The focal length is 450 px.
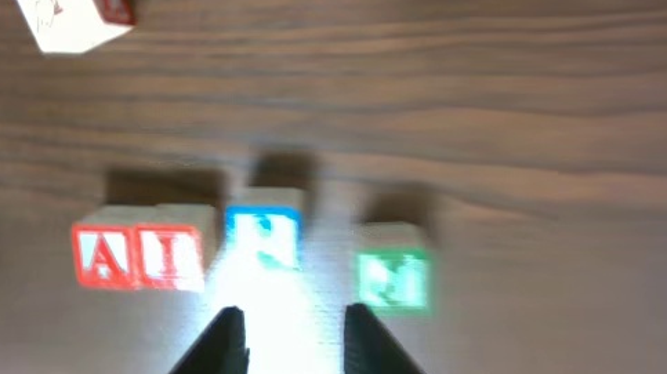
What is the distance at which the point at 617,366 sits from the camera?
233 mm

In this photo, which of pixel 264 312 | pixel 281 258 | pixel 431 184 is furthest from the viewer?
pixel 264 312

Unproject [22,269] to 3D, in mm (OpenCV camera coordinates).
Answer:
(-171, 46, 230)

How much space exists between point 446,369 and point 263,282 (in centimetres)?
10.4

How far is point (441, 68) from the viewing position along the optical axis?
0.198m

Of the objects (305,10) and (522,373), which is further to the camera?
(522,373)

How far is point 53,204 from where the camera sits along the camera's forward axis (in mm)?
220

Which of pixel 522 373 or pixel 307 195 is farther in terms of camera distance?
pixel 522 373

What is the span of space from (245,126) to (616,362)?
0.213 metres

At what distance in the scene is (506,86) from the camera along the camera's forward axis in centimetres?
20.0

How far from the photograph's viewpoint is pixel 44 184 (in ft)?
0.713

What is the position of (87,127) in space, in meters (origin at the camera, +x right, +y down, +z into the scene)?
(-0.121, -0.029, 0.209)

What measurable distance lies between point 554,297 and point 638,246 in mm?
43

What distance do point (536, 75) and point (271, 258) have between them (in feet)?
0.451

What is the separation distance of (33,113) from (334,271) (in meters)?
0.169

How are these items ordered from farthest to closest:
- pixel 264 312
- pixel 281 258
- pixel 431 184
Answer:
pixel 264 312 → pixel 431 184 → pixel 281 258

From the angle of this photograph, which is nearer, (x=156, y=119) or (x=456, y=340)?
(x=156, y=119)

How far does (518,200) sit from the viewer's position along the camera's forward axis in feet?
0.699

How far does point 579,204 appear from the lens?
0.698 ft

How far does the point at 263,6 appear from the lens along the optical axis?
19.3 cm

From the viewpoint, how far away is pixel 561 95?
20.0 centimetres

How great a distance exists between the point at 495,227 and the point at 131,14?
194 millimetres

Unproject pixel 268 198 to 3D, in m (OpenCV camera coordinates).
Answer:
(-0.030, 0.005, 0.207)
